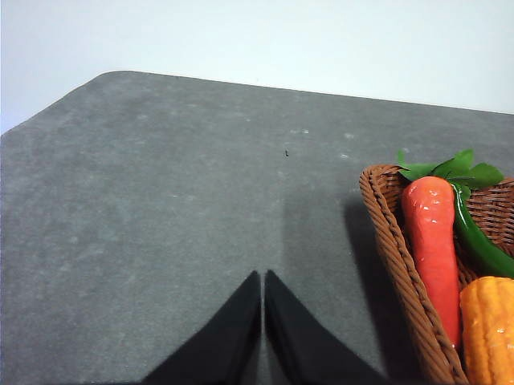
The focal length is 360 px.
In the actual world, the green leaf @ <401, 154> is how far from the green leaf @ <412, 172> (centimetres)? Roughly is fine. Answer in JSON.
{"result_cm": 3}
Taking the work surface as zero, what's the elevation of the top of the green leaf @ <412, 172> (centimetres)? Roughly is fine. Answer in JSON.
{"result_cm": 7}
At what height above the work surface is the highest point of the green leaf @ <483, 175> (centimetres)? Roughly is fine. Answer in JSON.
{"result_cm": 8}
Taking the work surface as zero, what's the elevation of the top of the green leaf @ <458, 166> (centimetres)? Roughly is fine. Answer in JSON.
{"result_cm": 9}
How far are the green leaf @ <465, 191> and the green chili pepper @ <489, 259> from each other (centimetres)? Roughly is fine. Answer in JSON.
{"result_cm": 6}
